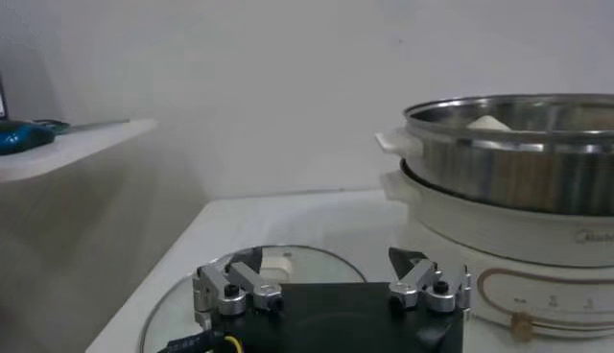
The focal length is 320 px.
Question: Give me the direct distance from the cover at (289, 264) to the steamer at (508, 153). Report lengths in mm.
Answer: The real-world distance between the cover at (289, 264) and the steamer at (508, 153) is approximately 256 millimeters.

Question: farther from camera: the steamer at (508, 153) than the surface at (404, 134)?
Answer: no

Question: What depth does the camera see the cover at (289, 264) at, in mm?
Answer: The camera's distance to the cover at (289, 264) comes out to 377 millimeters.

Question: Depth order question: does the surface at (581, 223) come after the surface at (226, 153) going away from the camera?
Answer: no

